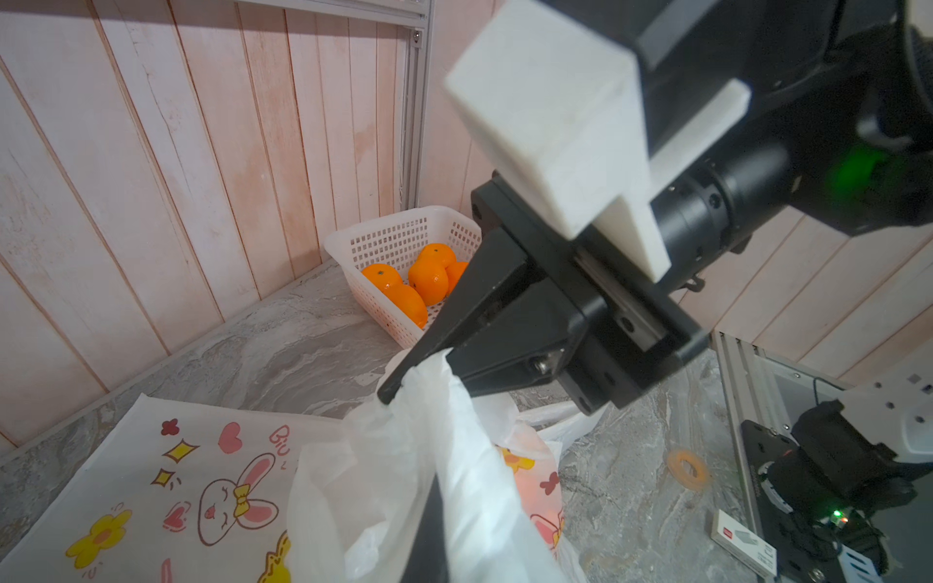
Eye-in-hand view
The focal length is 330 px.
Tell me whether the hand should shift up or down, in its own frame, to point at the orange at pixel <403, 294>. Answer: Down
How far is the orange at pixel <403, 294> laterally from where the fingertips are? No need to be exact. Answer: 77 millimetres to the left
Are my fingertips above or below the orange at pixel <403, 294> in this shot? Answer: Below
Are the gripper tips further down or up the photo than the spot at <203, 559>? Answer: Up
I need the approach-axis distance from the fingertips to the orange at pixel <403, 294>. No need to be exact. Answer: About 354 millimetres
